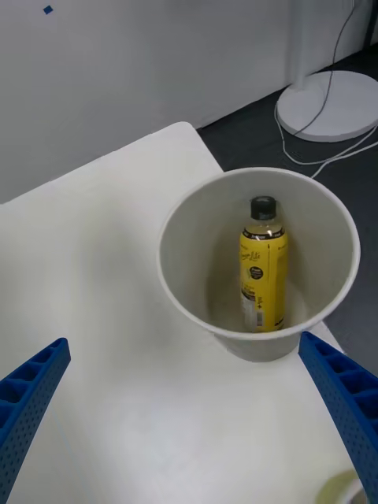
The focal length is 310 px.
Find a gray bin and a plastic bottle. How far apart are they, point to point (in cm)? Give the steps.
Gray bin: pixel (185, 260), depth ≈ 40.7 cm
Plastic bottle: pixel (263, 276), depth ≈ 40.1 cm
Difference in the image plane ≈ 10.3 cm
Depth difference = 40.7 − 40.1 = 0.6 cm
Distance = √(difference in the image plane² + depth difference²) = √(10.3² + 0.6²) = 10.3 cm
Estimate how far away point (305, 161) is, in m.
1.59
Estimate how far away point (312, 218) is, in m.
0.37
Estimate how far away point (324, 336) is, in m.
0.47
